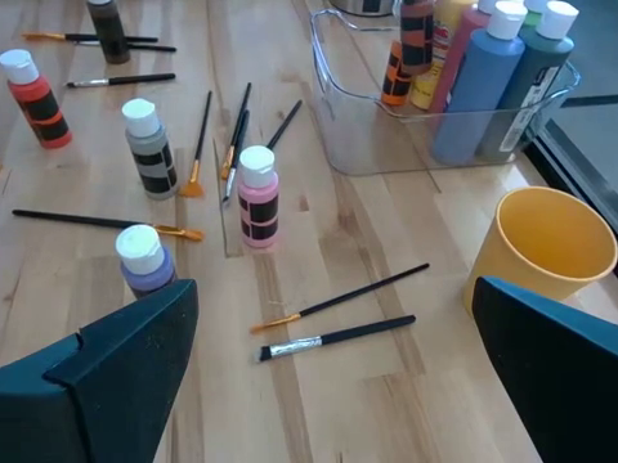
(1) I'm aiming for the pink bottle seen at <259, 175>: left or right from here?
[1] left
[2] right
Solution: 1
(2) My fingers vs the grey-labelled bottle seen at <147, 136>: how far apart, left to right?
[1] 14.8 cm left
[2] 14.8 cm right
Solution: 1
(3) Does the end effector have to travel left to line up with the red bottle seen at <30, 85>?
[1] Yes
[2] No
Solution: 1
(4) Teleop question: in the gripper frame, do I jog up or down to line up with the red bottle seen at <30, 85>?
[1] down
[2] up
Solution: 2
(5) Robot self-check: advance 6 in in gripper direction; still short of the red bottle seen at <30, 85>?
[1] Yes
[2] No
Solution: 1
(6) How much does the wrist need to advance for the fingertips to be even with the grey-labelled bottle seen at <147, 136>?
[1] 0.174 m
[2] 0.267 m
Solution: 2
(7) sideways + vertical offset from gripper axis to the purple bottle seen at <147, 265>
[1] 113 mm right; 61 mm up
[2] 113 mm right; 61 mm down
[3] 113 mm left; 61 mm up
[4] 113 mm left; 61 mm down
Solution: 4
